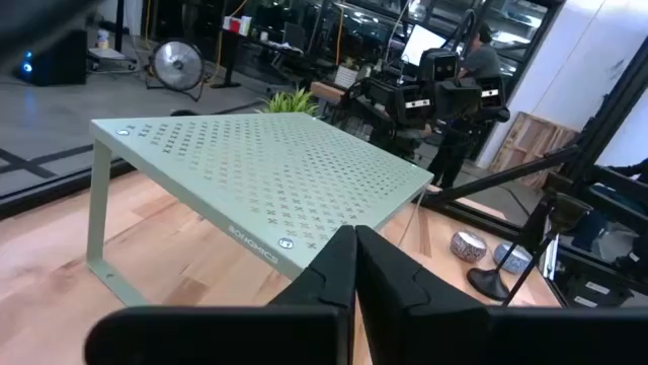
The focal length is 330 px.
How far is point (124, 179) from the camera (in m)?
0.520
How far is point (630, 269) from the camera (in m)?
0.738
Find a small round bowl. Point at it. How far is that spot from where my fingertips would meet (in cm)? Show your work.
Where the fingertips would meet: pixel (356, 245), depth ≈ 11.0 cm
Small round bowl: pixel (469, 248), depth ≈ 62.8 cm
Forward = object depth - fingertip depth = 62.8 - 11.0 = 51.8 cm
Right of the fingertips ≈ 26.4 cm
Down from the fingertips ≈ 9.9 cm
Straight-line distance = √(forward² + right² + down²) = √(51.8² + 26.4² + 9.9²) = 59.0 cm
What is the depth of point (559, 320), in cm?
3.5
